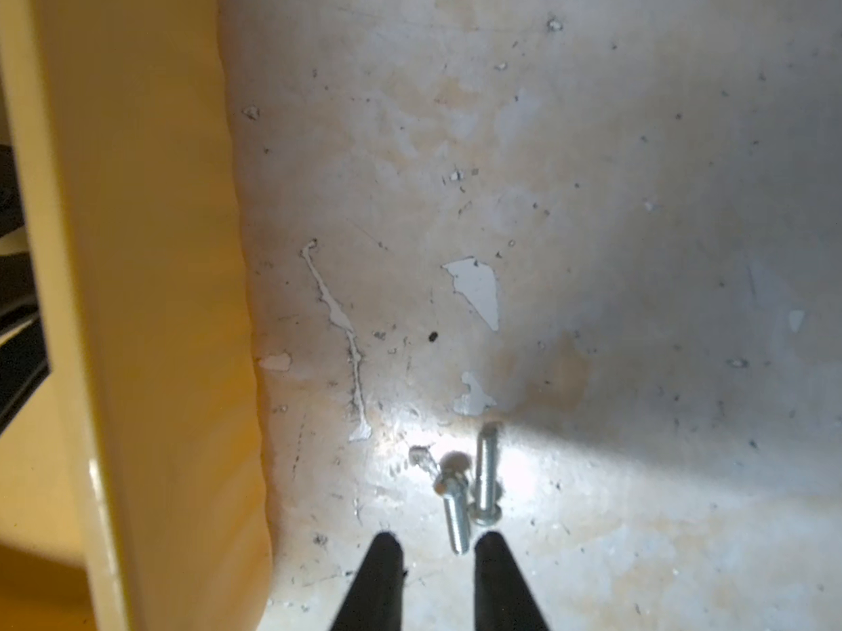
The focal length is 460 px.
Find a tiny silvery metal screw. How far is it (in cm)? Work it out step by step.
Pixel: (452, 486)
Endpoints: (449, 472), (454, 552)
Size in pixels = √((454 - 449)² + (552 - 472)²) = 80 px
Real size ≈ 2.4 cm
Distance from the camera = focal length × real size / size in pixels = 460 × 2.4 / 80 = 13.8 cm
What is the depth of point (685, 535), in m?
0.124
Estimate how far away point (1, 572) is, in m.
0.165
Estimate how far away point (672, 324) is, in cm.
11.6
